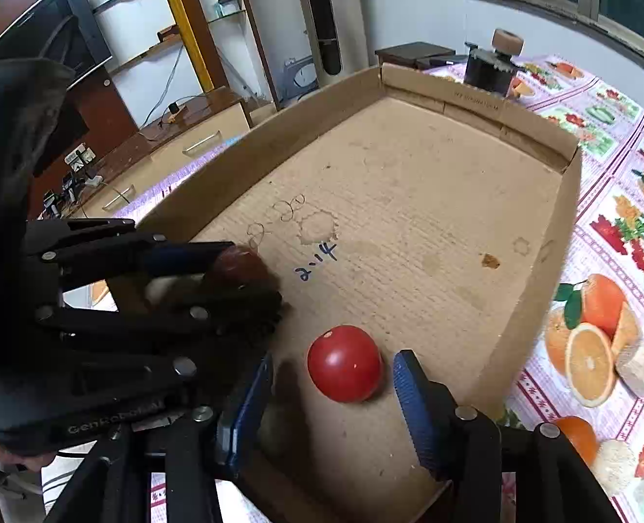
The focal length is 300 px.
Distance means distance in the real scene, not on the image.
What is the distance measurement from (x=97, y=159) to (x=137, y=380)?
2181mm

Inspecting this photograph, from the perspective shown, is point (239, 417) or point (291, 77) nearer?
point (239, 417)

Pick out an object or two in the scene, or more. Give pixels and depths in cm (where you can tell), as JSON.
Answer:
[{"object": "wooden cabinet", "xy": [187, 134], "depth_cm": 142.4}, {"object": "black TV", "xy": [55, 26]}]

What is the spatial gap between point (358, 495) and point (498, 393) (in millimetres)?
73

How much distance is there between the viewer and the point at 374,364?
0.360 feet

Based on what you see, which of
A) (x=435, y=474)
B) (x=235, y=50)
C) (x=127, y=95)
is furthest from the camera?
(x=235, y=50)

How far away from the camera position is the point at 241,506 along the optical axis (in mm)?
99

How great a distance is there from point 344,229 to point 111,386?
5.75 inches

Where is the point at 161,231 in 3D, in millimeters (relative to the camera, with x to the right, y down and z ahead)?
(-105, -21, 176)

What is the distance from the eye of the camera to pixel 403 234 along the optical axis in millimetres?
170

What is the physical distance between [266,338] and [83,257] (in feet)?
0.329

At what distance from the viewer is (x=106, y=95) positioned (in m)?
1.286

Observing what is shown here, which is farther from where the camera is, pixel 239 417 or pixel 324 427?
pixel 324 427

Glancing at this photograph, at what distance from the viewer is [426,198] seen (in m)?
0.184

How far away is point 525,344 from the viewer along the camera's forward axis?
0.323 ft

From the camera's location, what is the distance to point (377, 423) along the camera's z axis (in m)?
0.117

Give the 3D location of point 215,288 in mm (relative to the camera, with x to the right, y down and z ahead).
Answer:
(-55, 13, 148)

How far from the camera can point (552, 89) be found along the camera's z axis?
291 mm
